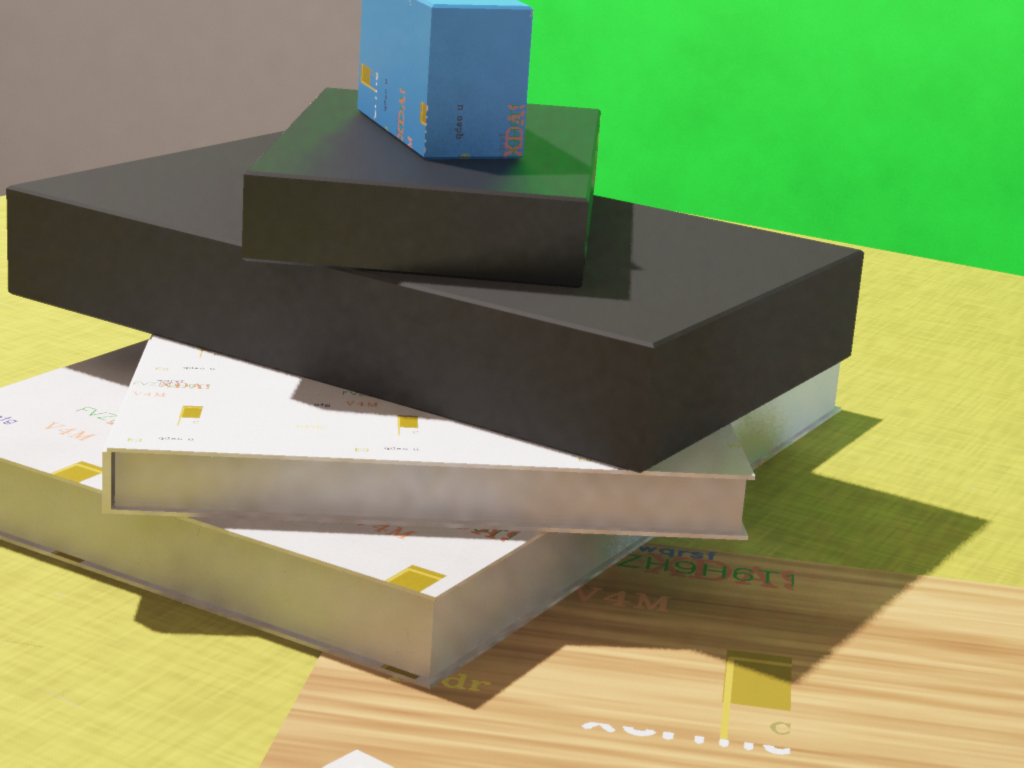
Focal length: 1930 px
Give the depth of the spot at (379, 398) relative to the camera.
(A) 21.7 cm
(B) 46.8 cm
(C) 10.1 cm
Answer: B
Tell me the distance from the viewpoint to the box at pixel (447, 75).
(A) 26.7 cm
(B) 15.0 cm
(C) 84.9 cm
(D) 47.6 cm
Answer: D
Estimate depth: the spot at (963, 542).
(A) 83.0 cm
(B) 136.1 cm
(C) 50.6 cm
Answer: C
What depth does the camera see the spot at (275, 61) at?
(A) 885.9 cm
(B) 366.7 cm
(C) 570.0 cm
Answer: B
Which is farther away in this picture, the spot at (761, 351) or the spot at (1019, 77)?
(A) the spot at (1019, 77)
(B) the spot at (761, 351)
Answer: A
How far would I have to move to get from the spot at (814, 605) to the box at pixel (447, 75) in a straight line?
(A) 8.5 cm
(B) 4.6 cm
(C) 29.0 cm
(D) 15.7 cm
Answer: D
Compute the depth of the spot at (814, 605) in camera coordinates.
(A) 30.9 cm
(B) 46.1 cm
Answer: B
The spot at (722, 652) is how far from the camera?
(A) 43.3 cm
(B) 88.7 cm
Answer: A
